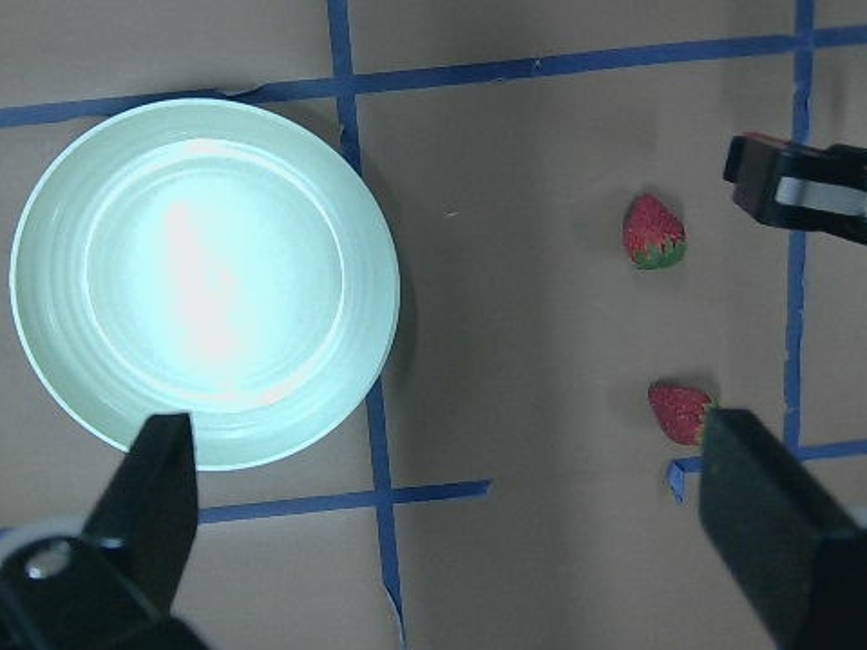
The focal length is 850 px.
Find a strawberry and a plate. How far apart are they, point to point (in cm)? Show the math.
Strawberry: at (654, 232), depth ≈ 43.8 cm
Plate: at (203, 268), depth ≈ 45.1 cm
Gap in the image plane ≈ 23.7 cm
Depth gap = 45.1 - 43.8 = 1.3 cm
Total distance = √(gap in the image plane² + depth gap²) = √(23.7² + 1.3²) = 23.7 cm
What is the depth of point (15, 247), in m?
0.428
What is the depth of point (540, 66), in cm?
43.8
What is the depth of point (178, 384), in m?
0.464
